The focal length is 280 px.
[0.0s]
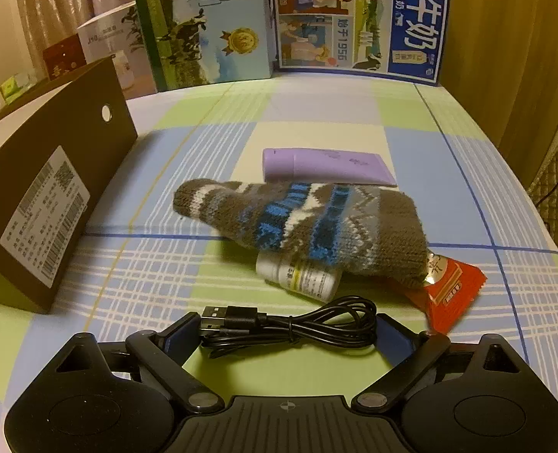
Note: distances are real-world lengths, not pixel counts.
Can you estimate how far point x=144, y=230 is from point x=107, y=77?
around 18.3 cm

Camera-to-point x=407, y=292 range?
around 15.1 cm

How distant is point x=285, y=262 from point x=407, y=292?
around 7.4 cm

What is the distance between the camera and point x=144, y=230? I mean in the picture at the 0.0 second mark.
around 21.7 cm

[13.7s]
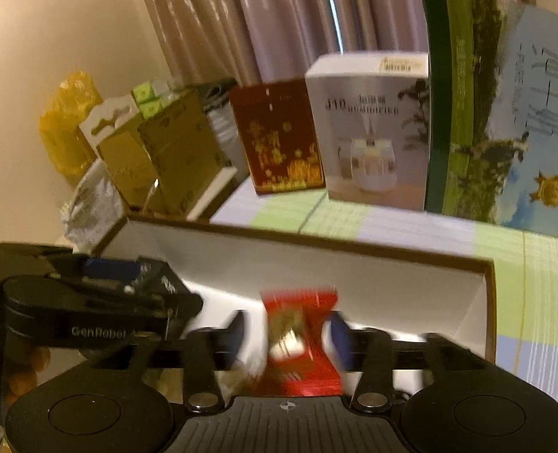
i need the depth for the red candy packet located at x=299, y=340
around 12.1 cm

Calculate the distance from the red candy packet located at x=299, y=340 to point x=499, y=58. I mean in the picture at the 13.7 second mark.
around 28.1 cm

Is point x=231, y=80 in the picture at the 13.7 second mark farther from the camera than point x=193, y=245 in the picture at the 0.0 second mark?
yes

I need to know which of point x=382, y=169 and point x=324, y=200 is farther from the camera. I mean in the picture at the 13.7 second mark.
point x=324, y=200

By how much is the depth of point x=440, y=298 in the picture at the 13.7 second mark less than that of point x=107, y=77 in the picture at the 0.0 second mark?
6.4 cm

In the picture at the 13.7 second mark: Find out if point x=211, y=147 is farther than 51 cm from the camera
yes

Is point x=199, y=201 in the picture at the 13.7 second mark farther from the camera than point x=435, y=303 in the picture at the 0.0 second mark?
yes

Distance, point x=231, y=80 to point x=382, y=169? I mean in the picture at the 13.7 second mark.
around 116.8 cm

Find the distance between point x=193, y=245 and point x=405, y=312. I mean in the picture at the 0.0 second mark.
around 15.1 cm

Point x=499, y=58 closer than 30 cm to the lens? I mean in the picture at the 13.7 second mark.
yes

